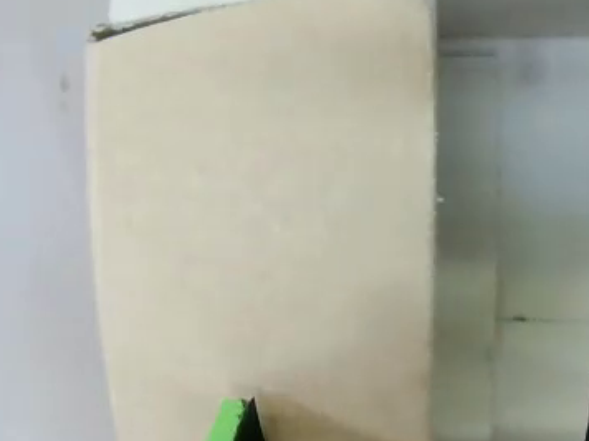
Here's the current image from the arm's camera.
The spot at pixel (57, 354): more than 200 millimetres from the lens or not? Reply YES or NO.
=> YES
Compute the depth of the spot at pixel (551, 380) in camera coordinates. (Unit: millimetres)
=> 247 millimetres
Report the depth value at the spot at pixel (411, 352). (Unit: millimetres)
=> 143 millimetres
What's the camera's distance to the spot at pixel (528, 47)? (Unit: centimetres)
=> 23.1 centimetres
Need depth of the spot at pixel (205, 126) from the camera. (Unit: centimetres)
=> 16.5 centimetres
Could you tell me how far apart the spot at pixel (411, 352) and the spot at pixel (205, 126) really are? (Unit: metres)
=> 0.083 metres
